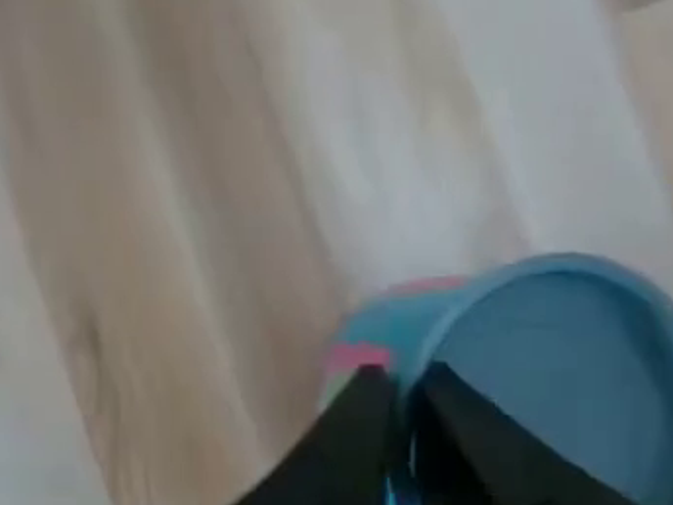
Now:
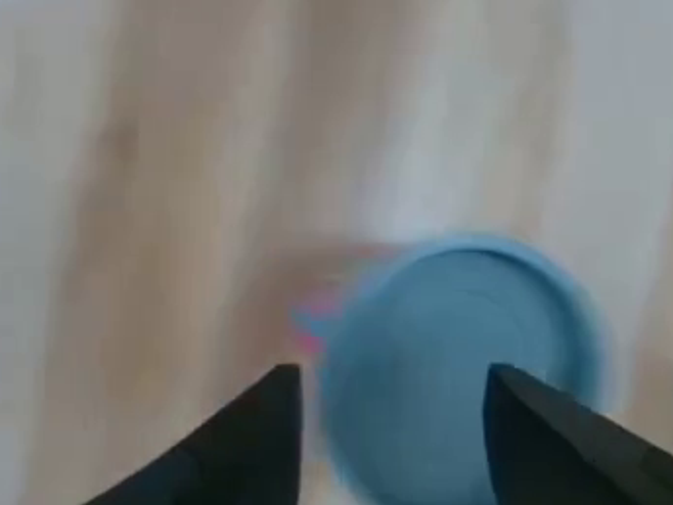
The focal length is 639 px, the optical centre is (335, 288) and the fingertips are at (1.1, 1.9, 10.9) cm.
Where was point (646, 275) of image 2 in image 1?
[644, 161]
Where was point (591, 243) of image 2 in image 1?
[569, 161]
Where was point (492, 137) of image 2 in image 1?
[414, 128]
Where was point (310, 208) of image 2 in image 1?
[282, 284]
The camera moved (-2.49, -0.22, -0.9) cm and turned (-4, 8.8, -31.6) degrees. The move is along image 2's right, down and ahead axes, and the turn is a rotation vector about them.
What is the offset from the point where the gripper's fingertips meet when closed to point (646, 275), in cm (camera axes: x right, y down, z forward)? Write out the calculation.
Match in image 1: (644, 161)
Lens distortion: small
With the camera's turn undone = (644, 161) rotated by (4, -8.8, 31.6) degrees = (567, 272)
Parallax in x = 567 - 646 = -79 px
Pixels from centre = 567 - 335 = 232 px
Depth = (focal length * move right - pixels from centre * move ahead) / parallax = (639 * (-2.49) - 232 * (-0.9)) / (-79) = (-1591.11 - (-208.8)) / (-79) = -1382.31 / (-79) = 17.5 cm
Right of the camera = (x - centre x) * depth / focal length = (646 - 335) * 17.5 / 639 = 8.5 cm
Down from the camera = (y - centre y) * depth / focal length = (275 - 288) * 17.5 / 639 = -0.4 cm
From the fingertips = (right, down, depth) - fingertips = (8.5, -0.4, 17.5) - (1.1, 1.9, 10.9) = (7.4, -2.3, 6.6) cm
Would closing now pinch that exact spot? no
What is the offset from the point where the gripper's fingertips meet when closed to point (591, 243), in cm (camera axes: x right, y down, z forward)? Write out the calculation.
Match in image 1: (569, 161)
Lens distortion: small
With the camera's turn undone = (569, 161) rotated by (4, -8.8, 31.6) degrees = (511, 235)
Parallax in x = 511 - 591 = -80 px
Pixels from centre = 511 - 335 = 176 px
Depth = (focal length * move right - pixels from centre * move ahead) / parallax = (639 * (-2.49) - 176 * (-0.9)) / (-80) = (-1591.11 - (-158.4)) / (-80) = -1432.71 / (-80) = 17.9 cm
Right of the camera = (x - centre x) * depth / focal length = (591 - 335) * 17.9 / 639 = 7.2 cm
Down from the camera = (y - centre y) * depth / focal length = (243 - 288) * 17.9 / 639 = -1.3 cm
From the fingertips = (right, down, depth) - fingertips = (7.2, -1.3, 17.9) - (1.1, 1.9, 10.9) = (6.1, -3.2, 7.0) cm
Would closing now pinch that exact spot? no
